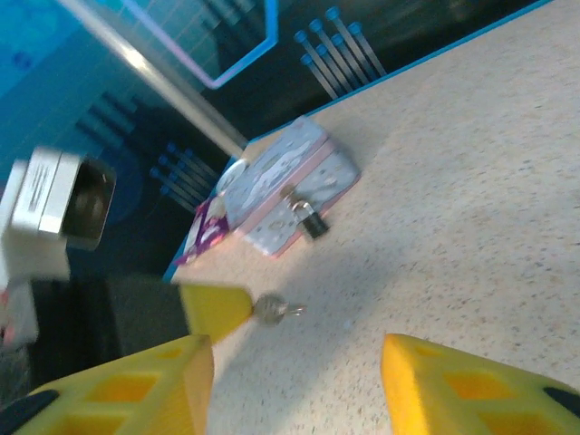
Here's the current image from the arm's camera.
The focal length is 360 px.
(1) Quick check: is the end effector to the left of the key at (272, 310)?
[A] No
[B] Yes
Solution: [A]
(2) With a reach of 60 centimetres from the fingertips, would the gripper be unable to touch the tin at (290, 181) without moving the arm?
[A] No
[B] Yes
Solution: [A]
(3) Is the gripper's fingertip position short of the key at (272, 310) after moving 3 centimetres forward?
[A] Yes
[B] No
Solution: [A]
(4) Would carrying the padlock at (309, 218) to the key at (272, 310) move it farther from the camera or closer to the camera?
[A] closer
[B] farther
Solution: [A]
